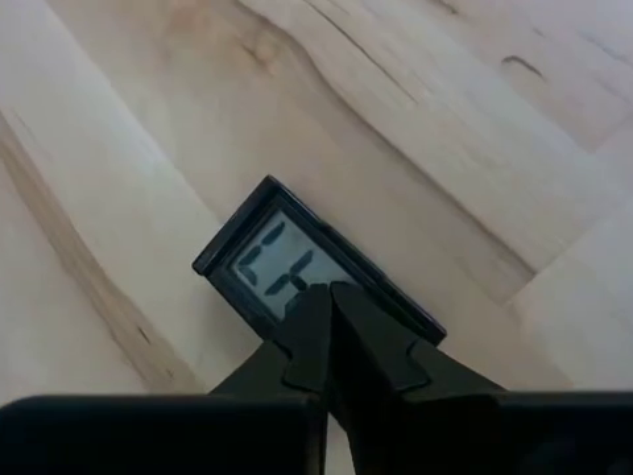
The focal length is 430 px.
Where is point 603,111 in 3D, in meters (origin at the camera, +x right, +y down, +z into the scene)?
(0.074, -0.033, 0.113)

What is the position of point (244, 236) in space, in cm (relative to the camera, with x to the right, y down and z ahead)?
(-2.1, 0.0, 12.3)

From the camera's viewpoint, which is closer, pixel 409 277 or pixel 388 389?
pixel 388 389

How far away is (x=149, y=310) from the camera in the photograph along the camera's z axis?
5.53 inches

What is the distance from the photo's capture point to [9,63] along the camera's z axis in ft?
0.558

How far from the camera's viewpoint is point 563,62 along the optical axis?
4.59 inches

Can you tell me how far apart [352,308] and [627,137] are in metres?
0.085

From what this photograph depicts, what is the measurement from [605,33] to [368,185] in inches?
2.88

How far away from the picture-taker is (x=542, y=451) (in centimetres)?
3.6

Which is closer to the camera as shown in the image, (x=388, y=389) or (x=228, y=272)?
(x=388, y=389)

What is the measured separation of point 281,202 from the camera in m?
0.122

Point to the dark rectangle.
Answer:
(303, 280)

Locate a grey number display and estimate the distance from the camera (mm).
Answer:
(274, 264), 120 mm

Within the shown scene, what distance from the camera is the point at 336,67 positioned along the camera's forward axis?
0.437ft

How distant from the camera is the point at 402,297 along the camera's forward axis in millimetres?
112

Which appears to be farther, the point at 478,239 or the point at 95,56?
the point at 95,56

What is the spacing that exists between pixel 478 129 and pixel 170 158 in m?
0.098

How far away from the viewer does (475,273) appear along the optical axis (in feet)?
0.382

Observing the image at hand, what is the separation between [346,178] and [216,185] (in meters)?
0.043
